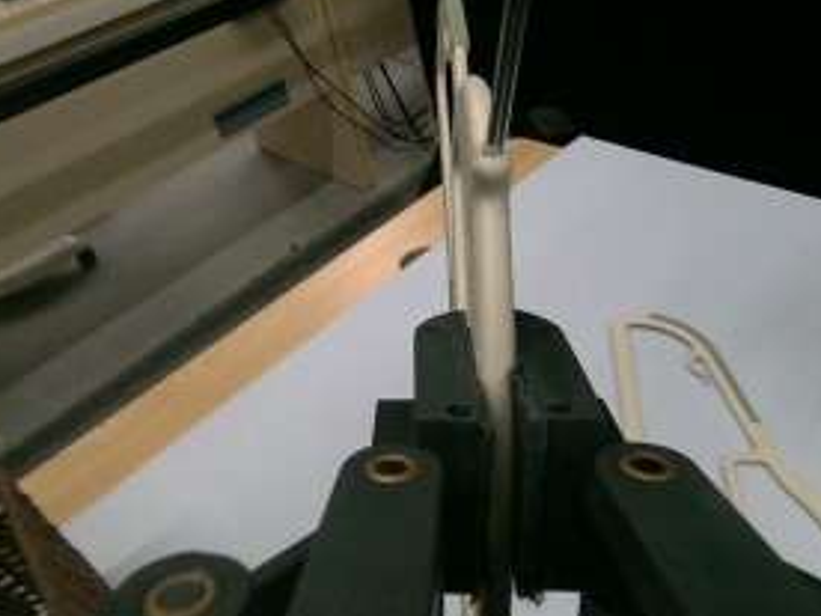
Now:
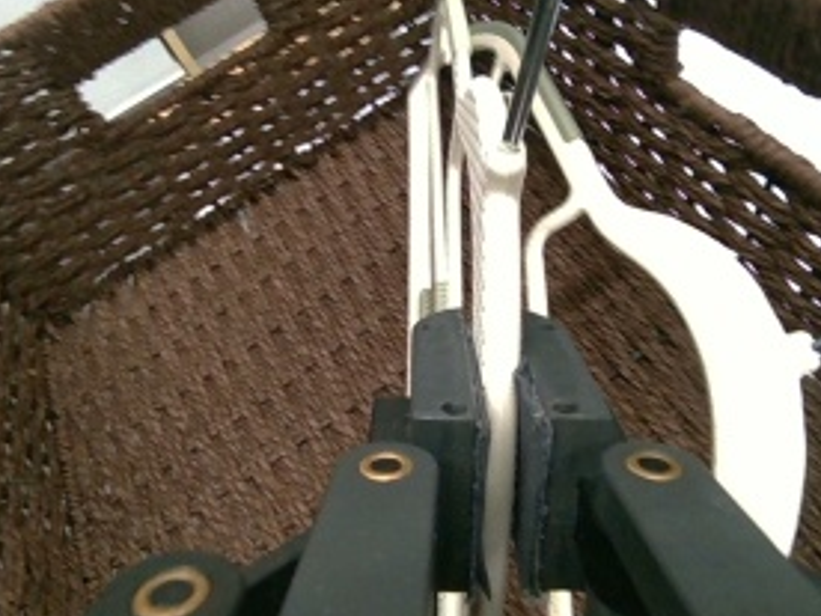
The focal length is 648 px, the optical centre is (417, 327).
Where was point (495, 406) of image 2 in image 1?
moved
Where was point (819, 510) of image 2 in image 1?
out of view
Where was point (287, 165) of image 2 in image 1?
out of view
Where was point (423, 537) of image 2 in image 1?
on the gripper
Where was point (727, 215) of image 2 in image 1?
out of view
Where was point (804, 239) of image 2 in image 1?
out of view
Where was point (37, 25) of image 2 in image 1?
out of view
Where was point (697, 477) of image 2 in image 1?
on the gripper
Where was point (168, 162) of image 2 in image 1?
out of view
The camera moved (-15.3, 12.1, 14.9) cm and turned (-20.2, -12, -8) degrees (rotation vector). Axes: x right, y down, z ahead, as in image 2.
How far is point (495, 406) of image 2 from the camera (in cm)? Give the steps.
Match in image 1: it moved, so can't triangulate
Depth ≈ 9.1 cm
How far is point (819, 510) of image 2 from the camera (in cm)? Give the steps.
Match in image 1: out of view, so can't triangulate
Depth ≈ 19.6 cm
